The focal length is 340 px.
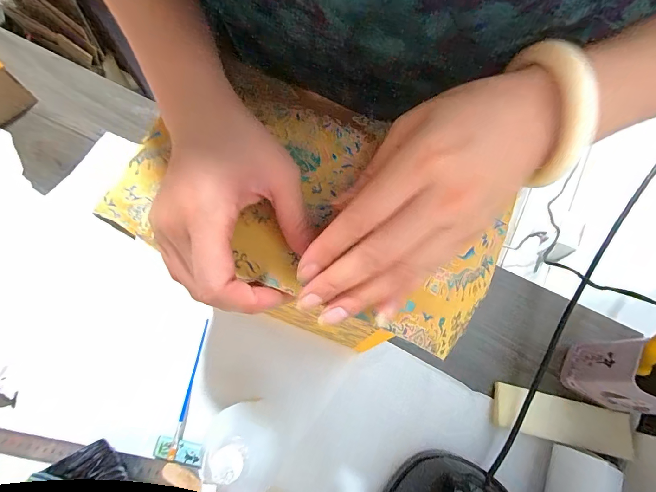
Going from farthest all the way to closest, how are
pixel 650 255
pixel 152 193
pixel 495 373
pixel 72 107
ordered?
pixel 72 107
pixel 650 255
pixel 495 373
pixel 152 193

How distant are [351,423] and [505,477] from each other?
0.194 meters

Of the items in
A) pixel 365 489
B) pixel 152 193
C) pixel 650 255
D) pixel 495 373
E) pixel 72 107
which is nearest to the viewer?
pixel 152 193

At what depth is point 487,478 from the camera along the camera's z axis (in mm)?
374

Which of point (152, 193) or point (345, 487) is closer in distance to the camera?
point (152, 193)

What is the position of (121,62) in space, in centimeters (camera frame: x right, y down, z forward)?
(-79.3, -70.4, 128.7)

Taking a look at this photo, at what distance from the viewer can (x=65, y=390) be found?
1.435 ft

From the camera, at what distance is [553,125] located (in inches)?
6.97

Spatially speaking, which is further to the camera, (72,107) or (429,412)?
(72,107)

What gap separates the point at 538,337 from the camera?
1.475ft

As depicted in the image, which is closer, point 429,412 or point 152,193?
point 152,193

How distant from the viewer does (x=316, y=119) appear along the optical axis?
259 millimetres

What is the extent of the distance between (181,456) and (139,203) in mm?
322

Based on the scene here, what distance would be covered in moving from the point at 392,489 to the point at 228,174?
389 millimetres

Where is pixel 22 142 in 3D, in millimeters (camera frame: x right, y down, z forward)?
(-502, -170, 552)

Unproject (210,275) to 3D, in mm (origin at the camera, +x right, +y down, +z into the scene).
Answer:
(-58, 14, 166)

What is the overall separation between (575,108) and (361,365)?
0.359 m

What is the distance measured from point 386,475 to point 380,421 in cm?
5.6

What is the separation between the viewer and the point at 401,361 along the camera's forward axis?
1.459 ft

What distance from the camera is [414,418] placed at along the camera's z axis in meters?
0.414

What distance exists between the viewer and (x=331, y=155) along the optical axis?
0.248 metres

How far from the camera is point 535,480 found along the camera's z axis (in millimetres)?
389

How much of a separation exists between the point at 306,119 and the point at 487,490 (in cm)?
42.7
